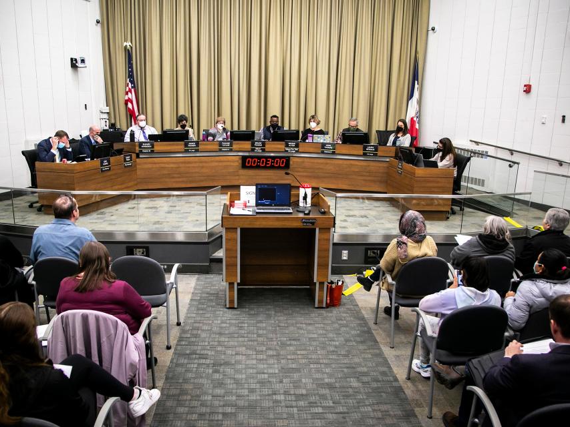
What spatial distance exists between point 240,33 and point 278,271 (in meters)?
7.89

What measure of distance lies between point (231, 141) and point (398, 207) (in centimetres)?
425

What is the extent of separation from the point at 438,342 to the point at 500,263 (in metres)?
1.14

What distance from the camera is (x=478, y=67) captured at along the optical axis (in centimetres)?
951

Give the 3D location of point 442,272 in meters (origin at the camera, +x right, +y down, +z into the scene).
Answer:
(1.27, 0.48, 3.93)

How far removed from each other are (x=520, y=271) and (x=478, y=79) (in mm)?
5854

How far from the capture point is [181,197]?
5528mm

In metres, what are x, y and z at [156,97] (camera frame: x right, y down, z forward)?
(-3.08, -2.80, 11.55)

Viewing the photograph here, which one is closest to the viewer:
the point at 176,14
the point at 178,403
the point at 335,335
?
the point at 178,403

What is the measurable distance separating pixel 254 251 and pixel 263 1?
319 inches

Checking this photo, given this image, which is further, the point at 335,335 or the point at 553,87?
the point at 553,87

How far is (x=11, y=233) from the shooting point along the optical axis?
5.76 meters

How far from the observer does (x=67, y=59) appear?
9.89m

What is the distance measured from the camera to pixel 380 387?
354cm

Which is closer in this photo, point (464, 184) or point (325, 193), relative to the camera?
point (325, 193)

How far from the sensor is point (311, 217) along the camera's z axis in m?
4.64

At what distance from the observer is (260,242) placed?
17.1 feet

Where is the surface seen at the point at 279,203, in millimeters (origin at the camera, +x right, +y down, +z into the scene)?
(-56, -106, 4968)

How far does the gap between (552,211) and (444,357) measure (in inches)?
76.4

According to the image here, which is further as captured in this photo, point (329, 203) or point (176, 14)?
point (176, 14)

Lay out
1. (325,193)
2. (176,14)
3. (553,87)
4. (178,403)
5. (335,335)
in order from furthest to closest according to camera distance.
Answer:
1. (176,14)
2. (553,87)
3. (325,193)
4. (335,335)
5. (178,403)

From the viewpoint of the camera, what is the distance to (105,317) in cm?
257

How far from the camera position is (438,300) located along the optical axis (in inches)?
129
